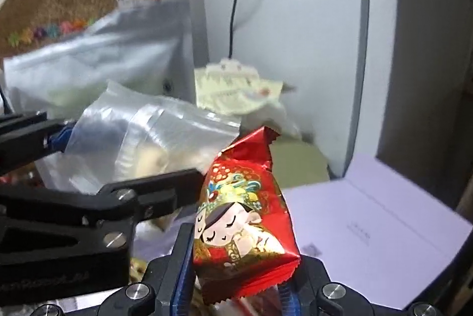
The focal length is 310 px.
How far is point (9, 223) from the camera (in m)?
0.08
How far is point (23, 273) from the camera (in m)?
0.07
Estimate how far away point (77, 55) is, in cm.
24.8
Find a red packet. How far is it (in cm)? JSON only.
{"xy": [246, 252], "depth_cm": 8.8}
